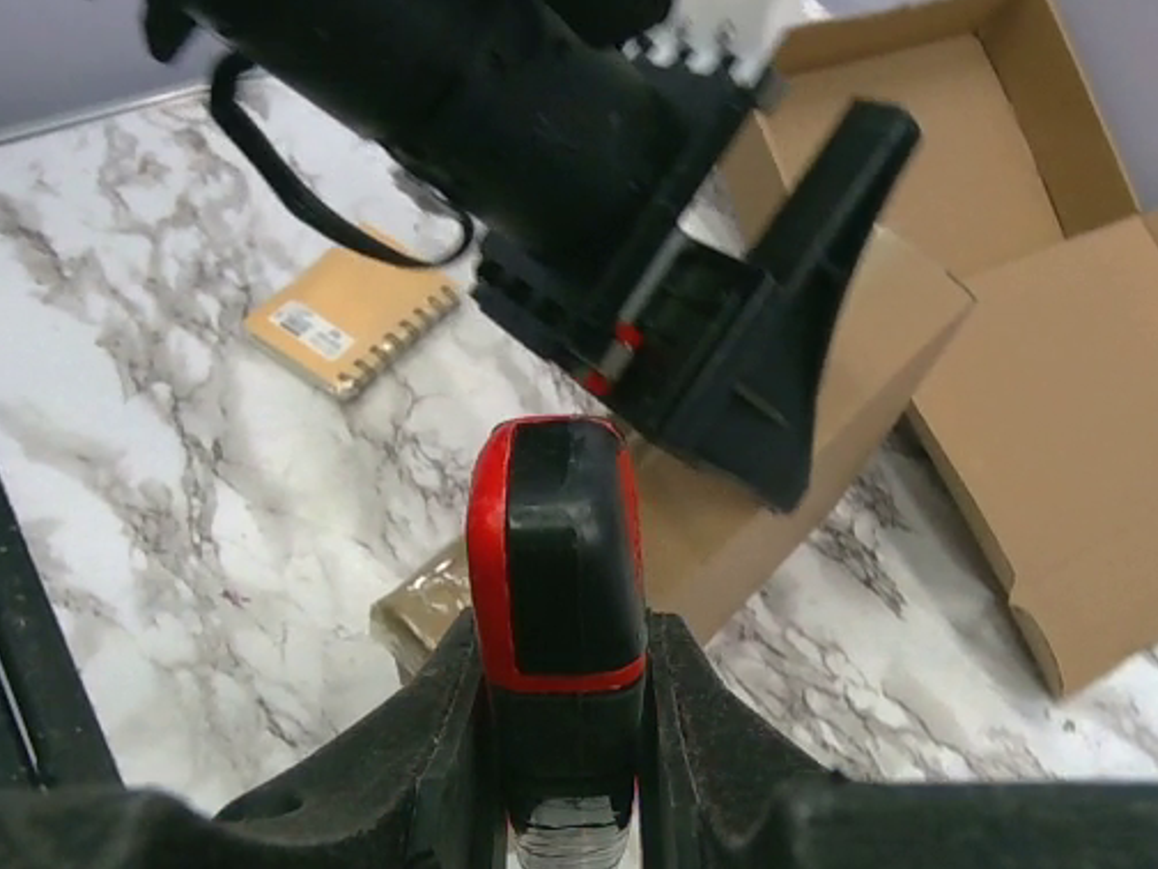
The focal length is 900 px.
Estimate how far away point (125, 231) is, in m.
0.55
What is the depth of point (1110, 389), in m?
0.56
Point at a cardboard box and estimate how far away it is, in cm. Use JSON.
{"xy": [1129, 391], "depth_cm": 56.0}
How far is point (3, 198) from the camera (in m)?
0.55
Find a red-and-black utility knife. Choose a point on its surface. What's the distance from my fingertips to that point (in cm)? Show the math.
Where the fingertips would meet: pixel (587, 630), depth ≈ 14.9 cm
Red-and-black utility knife: pixel (552, 506), depth ≈ 8.5 cm
Ahead = object depth - fingertip depth = 8.5 - 14.9 = -6.4 cm
Right of the fingertips ≈ -0.1 cm
Down from the fingertips ≈ -2.0 cm
Distance = √(ahead² + right² + down²) = √((-6.4)² + (-0.1)² + (-2.0)²) = 6.7 cm
